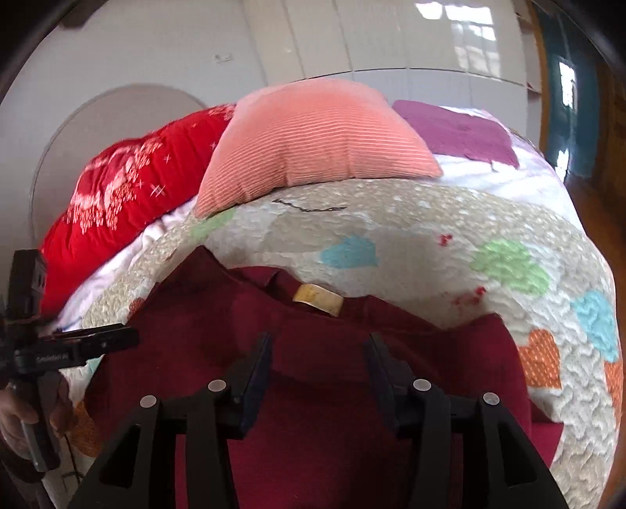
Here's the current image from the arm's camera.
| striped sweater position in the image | No striped sweater visible |
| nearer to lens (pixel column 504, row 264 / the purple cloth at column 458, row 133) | Pixel column 504, row 264 |
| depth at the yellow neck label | 8.2 inches |
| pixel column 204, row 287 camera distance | 9.0 inches |
